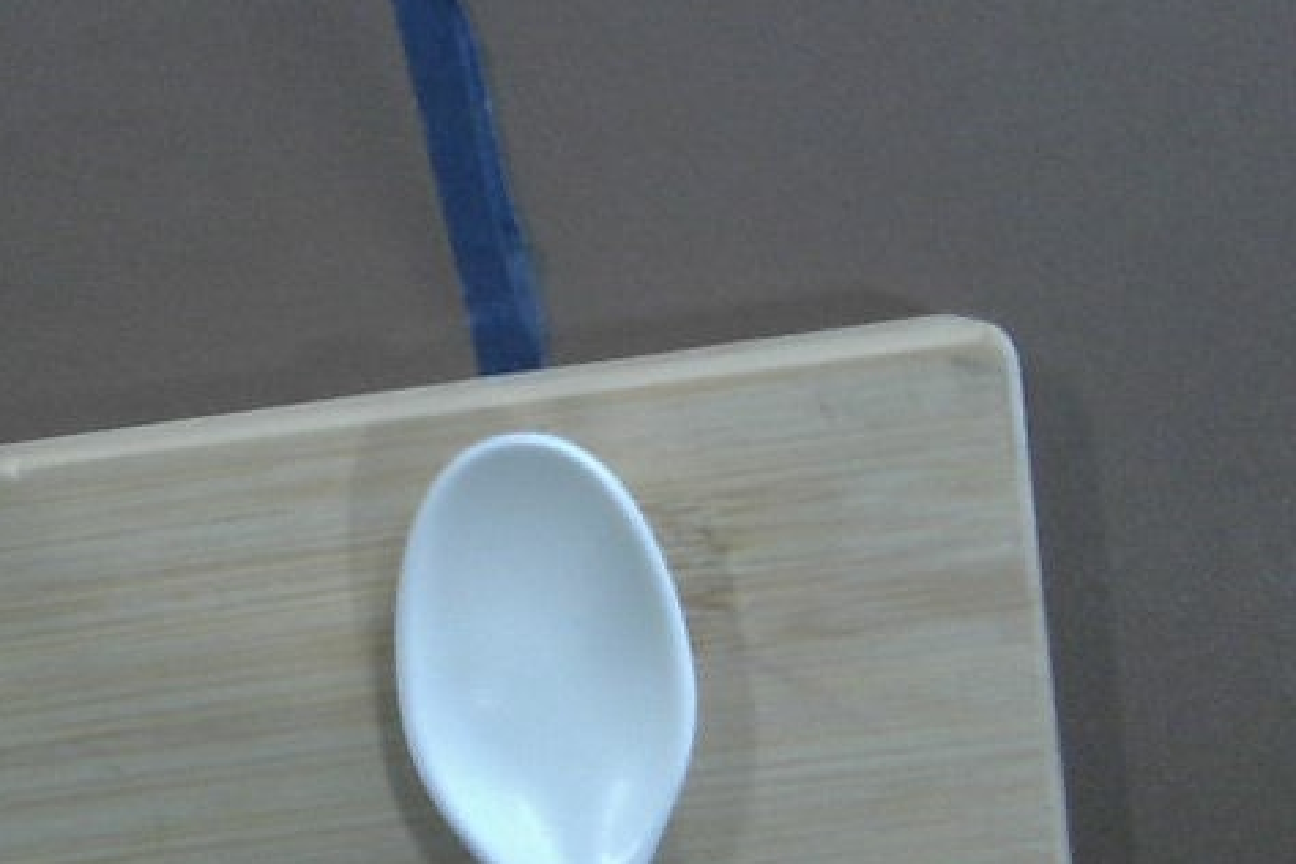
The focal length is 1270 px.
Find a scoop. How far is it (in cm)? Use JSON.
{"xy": [545, 671], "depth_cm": 14.3}
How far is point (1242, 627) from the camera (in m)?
0.164
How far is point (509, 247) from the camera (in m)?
0.162
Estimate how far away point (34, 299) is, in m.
0.163
